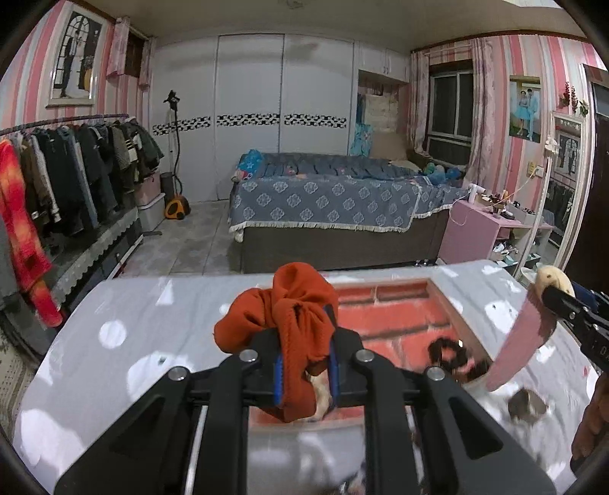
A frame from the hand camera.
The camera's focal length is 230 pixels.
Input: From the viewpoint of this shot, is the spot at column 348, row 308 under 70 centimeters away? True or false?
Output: True
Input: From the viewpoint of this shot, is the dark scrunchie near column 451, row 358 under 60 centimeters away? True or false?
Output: True
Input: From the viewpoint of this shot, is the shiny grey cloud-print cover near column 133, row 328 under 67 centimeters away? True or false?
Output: True
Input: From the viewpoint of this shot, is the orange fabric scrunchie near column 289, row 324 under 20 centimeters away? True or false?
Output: True
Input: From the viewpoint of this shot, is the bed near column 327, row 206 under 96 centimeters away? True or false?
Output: False
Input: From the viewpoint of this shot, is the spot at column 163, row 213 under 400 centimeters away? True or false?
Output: True
